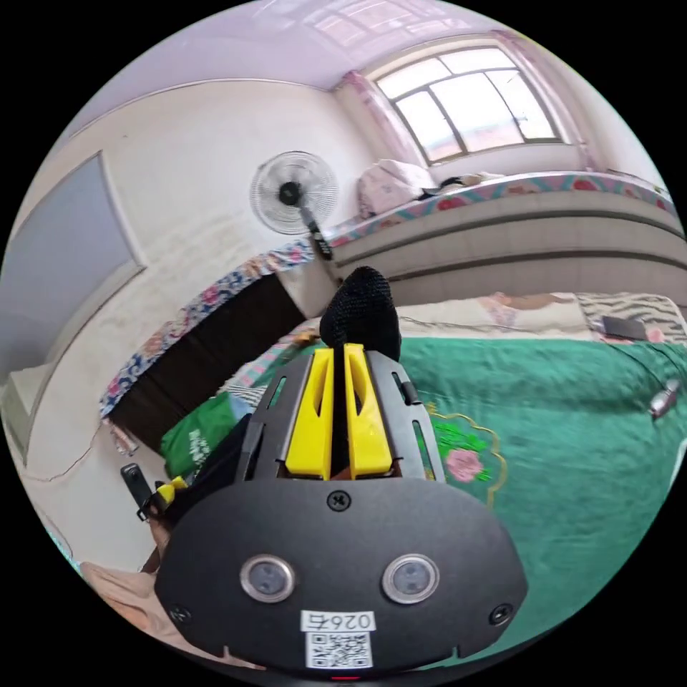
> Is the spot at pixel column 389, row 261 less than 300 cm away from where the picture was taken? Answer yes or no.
yes
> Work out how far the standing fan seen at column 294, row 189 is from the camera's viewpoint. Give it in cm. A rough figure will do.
Depth: 78 cm.
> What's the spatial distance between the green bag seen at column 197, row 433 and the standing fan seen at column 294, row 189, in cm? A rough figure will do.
The distance is about 113 cm.
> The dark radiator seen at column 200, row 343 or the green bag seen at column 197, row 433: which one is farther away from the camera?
The dark radiator is the more distant one.
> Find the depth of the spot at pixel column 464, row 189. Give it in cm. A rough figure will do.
The depth is 71 cm.
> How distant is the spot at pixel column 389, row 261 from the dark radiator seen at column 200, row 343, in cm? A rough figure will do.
124 cm or so.
